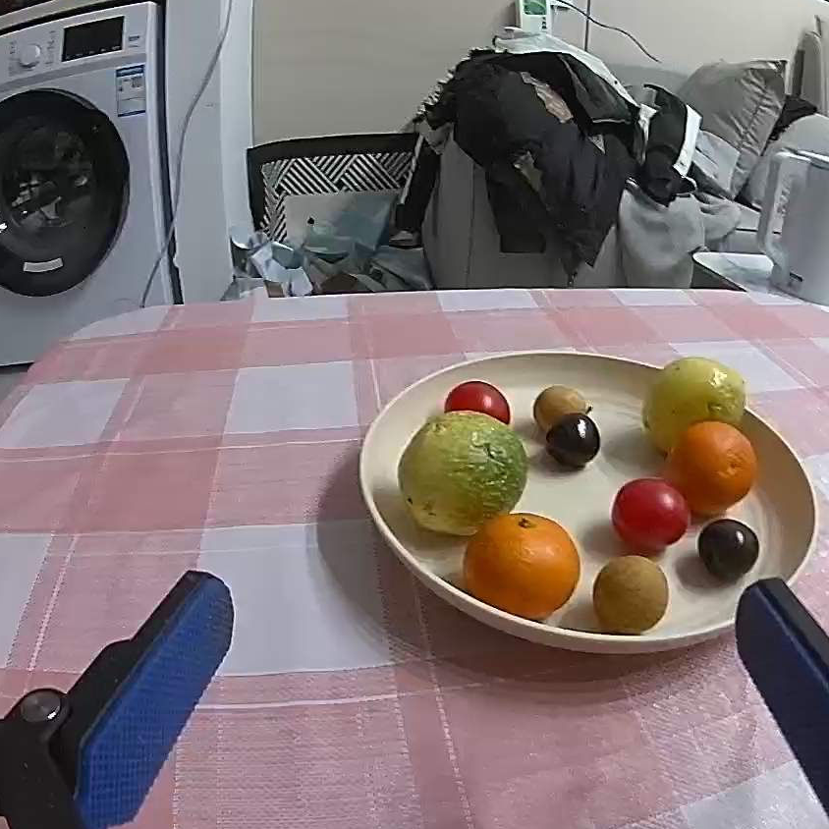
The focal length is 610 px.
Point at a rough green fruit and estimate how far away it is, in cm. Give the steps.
Position in the image: (462, 471)
Endpoints: (397, 471), (527, 475)
Span in pixels = sqrt((527 - 397)**2 + (475 - 471)**2) = 130 px
Physical span ~ 4.8 cm
Distance from the camera = focal length * physical span / span in pixels = 610 * 4.8 / 130 = 22.5 cm
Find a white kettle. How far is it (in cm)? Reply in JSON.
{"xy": [823, 229], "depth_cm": 76.6}
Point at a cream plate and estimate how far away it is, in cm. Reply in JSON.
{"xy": [586, 484], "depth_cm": 27.2}
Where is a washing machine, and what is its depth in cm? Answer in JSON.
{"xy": [46, 200], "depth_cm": 116.6}
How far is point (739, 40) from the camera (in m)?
1.678
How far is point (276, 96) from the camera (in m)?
1.545
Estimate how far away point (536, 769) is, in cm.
15.4
